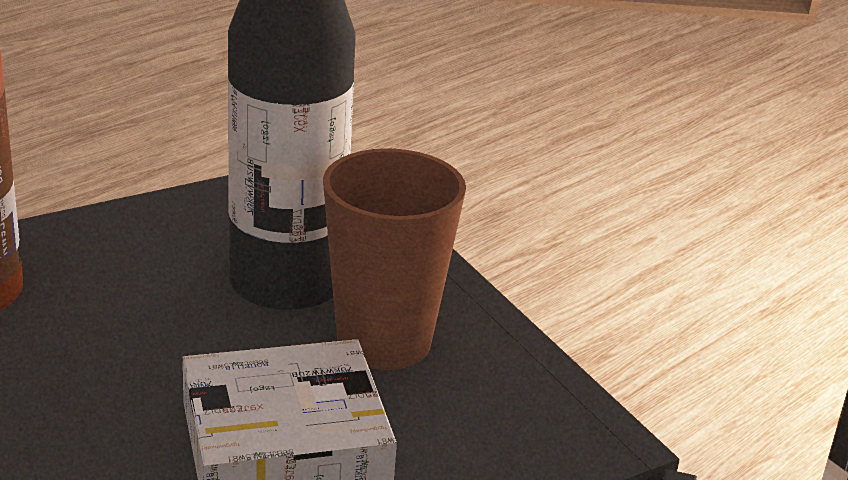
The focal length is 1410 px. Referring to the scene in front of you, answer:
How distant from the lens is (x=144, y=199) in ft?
2.60

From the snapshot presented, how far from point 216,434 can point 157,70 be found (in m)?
1.55

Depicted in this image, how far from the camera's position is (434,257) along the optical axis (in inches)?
25.20

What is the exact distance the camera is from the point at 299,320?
0.70 metres

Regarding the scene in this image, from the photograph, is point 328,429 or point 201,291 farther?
point 201,291

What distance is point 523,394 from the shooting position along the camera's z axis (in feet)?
2.18

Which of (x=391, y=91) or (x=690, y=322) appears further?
(x=391, y=91)

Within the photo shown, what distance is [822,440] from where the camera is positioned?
1439mm

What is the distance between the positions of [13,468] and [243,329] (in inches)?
5.48

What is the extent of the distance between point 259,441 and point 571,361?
17.9 cm

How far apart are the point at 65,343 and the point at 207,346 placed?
2.65 inches

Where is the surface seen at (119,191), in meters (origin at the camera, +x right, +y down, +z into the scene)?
(-0.382, -0.061, 1.766)

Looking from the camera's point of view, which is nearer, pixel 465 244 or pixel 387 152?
pixel 387 152

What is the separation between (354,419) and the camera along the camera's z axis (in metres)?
0.60

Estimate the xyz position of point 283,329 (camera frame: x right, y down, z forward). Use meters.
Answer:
(-0.069, 0.044, 0.696)

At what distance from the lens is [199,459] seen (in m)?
0.58

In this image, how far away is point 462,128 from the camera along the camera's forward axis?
77.88 inches
